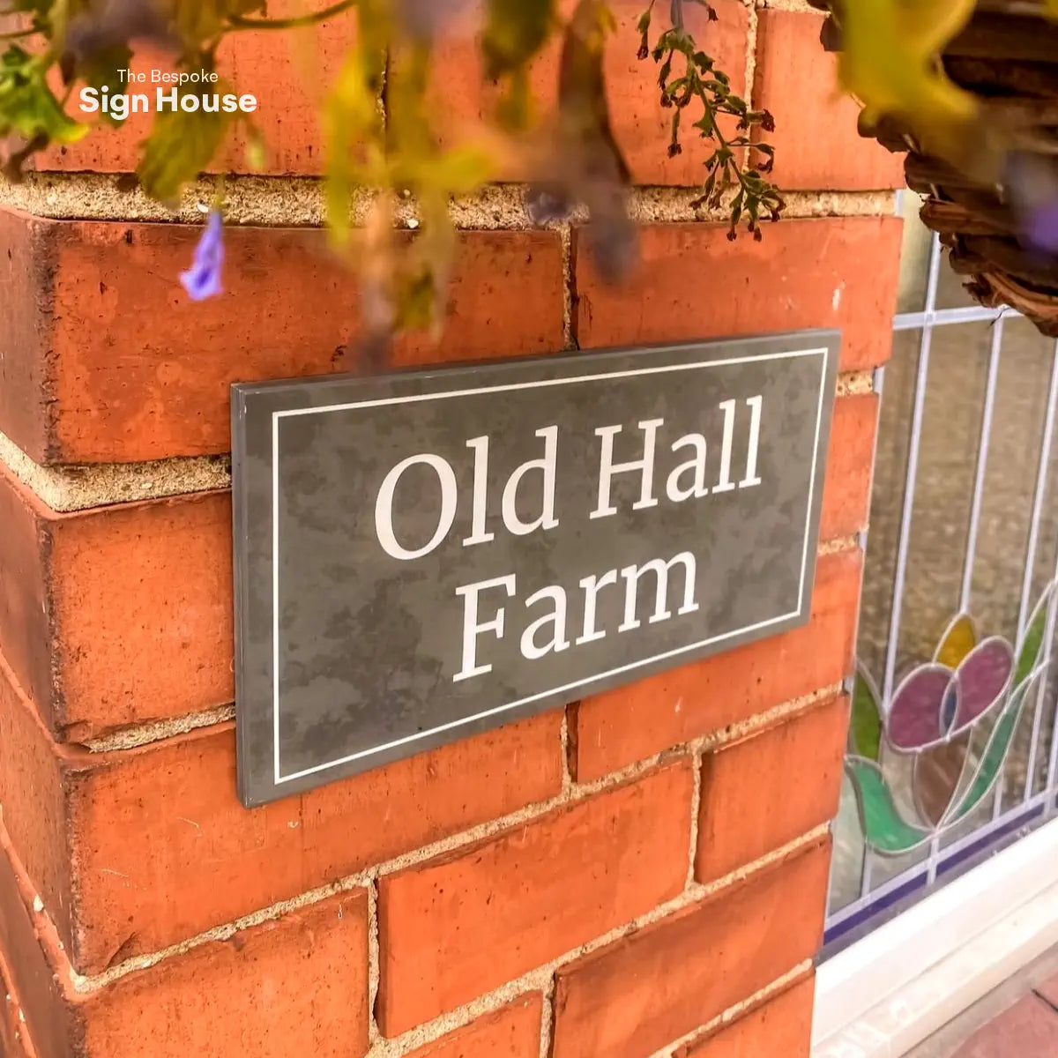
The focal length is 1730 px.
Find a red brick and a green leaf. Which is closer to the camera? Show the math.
Red brick: at (748, 286), depth ≈ 73.6 cm
Green leaf: at (180, 149), depth ≈ 41.5 cm
Compare the depths: 41.5 < 73.6
Answer: green leaf
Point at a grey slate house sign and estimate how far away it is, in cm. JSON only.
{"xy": [511, 539], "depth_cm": 66.2}
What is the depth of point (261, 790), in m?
0.625
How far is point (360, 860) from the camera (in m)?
0.675
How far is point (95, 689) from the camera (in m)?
0.596
